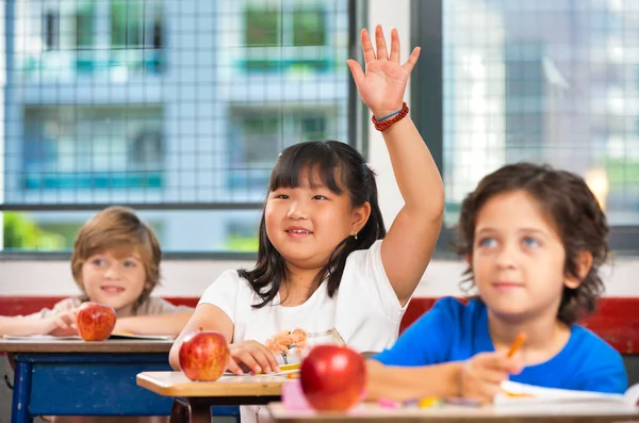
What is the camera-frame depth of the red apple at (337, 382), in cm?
231.3
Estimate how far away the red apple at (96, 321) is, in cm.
341.7
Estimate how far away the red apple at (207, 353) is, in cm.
272.9
